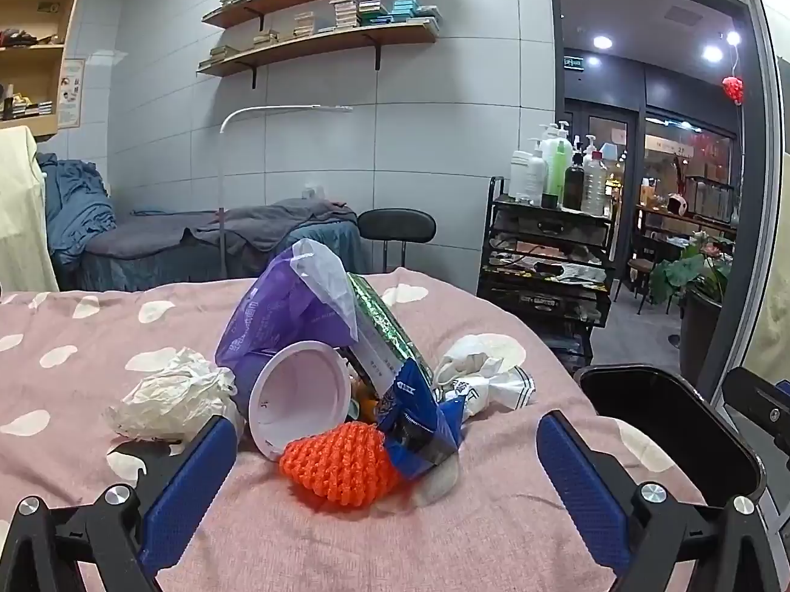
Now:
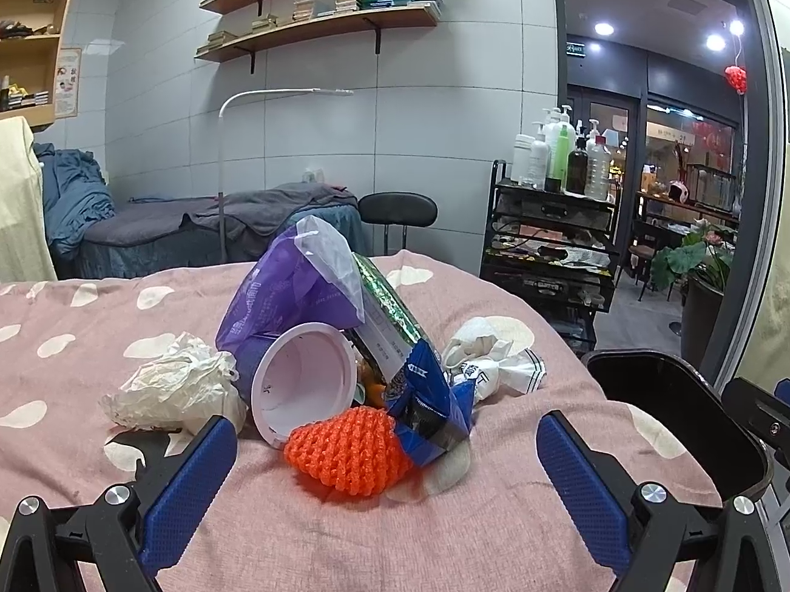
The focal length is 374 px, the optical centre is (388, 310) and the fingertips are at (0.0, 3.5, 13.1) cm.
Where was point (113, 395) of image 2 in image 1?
[116, 407]
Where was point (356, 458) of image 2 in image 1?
[347, 470]
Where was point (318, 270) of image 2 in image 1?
[313, 291]
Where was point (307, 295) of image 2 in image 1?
[303, 314]
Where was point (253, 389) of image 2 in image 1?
[251, 403]
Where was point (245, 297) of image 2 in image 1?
[243, 315]
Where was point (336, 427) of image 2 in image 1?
[329, 441]
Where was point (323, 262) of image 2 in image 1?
[318, 283]
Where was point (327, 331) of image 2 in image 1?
[322, 349]
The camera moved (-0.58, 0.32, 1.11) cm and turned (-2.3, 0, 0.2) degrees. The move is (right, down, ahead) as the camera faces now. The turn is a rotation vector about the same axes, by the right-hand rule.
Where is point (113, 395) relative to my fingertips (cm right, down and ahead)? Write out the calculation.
Same point in image 1: (116, 407)
Lens distortion: too large to triangulate
Depth ≈ 20.4 cm
Right of the camera ≈ -19.3 cm
Down from the camera ≈ 6.0 cm
Offset = (right, down, depth) - fingertips = (-19.3, 6.0, 20.4) - (0.0, 3.5, 13.1) = (-19.3, 2.5, 7.3) cm
Between the fingers? no
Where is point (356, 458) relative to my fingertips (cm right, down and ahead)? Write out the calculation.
Same point in image 1: (347, 470)
Lens distortion: small
Without the rotation = (347, 470) rotated by (2.3, 0, -0.2) degrees = (348, 453)
Parallax in x = 348 - 356 = -8 px, too small to triangulate
Depth ≈ 18.5 cm
Right of the camera ≈ -1.7 cm
Down from the camera ≈ 7.7 cm
Offset = (right, down, depth) - fingertips = (-1.7, 7.7, 18.5) - (0.0, 3.5, 13.1) = (-1.7, 4.2, 5.4) cm
Between the fingers? no
